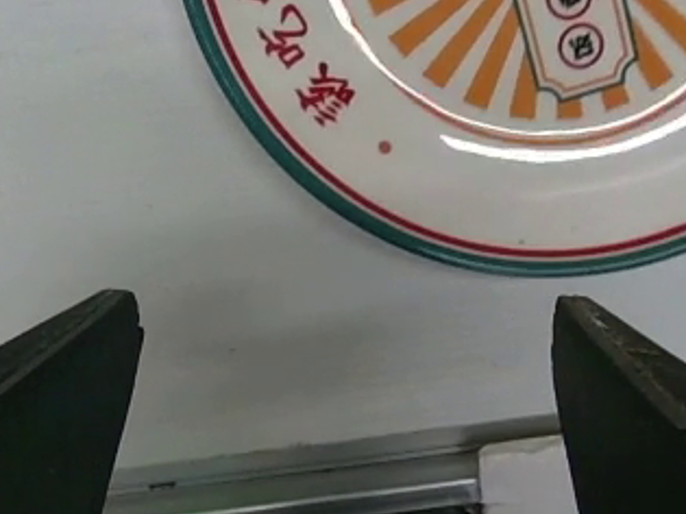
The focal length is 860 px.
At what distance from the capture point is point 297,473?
291mm

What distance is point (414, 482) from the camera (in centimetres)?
29.1

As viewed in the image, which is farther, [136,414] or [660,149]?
[136,414]

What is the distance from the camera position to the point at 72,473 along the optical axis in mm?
121

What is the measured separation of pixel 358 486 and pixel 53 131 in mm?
151

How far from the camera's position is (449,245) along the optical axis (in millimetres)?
260

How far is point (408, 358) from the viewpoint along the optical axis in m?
0.275

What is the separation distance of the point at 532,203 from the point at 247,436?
0.119 m

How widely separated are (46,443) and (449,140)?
165 mm

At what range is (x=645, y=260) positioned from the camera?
0.864ft

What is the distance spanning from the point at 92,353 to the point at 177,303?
13.8cm

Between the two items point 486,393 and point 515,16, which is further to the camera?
point 486,393

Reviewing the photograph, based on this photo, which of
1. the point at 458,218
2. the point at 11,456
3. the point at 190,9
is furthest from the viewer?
the point at 458,218

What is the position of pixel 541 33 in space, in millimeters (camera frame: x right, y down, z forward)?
(57, -64, 240)

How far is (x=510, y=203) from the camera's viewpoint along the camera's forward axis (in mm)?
257

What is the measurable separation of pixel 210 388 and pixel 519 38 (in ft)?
0.472

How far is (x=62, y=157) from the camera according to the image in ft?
0.815

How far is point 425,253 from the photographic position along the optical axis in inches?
10.25

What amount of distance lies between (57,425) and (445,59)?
0.163 metres

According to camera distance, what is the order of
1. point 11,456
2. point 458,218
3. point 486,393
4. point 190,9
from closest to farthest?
point 11,456 < point 190,9 < point 458,218 < point 486,393

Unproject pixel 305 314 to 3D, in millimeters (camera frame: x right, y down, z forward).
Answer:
(-11, 18, 268)

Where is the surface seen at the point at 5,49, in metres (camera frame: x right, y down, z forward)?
(-0.094, -0.058, 0.237)

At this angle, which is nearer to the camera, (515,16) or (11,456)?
(11,456)
